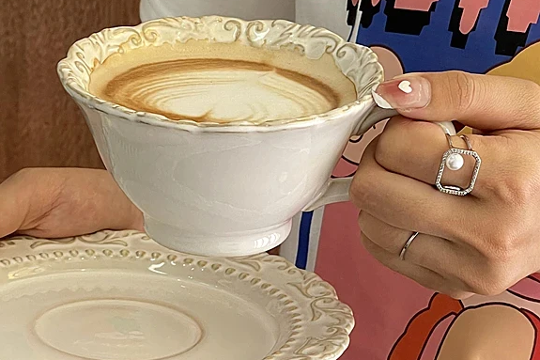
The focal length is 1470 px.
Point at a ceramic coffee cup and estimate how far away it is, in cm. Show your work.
Position in the image: (224, 157)
Edge pixels: (92, 132), (391, 115)
Apparent span = √((391 − 92)² + (132 − 115)²) = 299 px
Actual span ≈ 10.1 cm
Distance from the camera = focal length × actual span ÷ apparent span = 1470 × 10.1 ÷ 299 = 49.7 cm
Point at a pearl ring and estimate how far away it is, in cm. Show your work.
Position in the image: (455, 164)
Edge pixels: (453, 194), (463, 134)
Apparent span = √((463 − 453)² + (194 − 134)²) = 61 px
Actual span ≈ 2.0 cm
Distance from the camera = focal length × actual span ÷ apparent span = 1470 × 2.0 ÷ 61 = 48.2 cm
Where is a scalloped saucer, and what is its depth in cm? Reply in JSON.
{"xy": [116, 321], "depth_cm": 58.4}
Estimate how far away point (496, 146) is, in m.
0.489
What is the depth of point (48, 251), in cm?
62.7
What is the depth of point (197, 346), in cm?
56.4
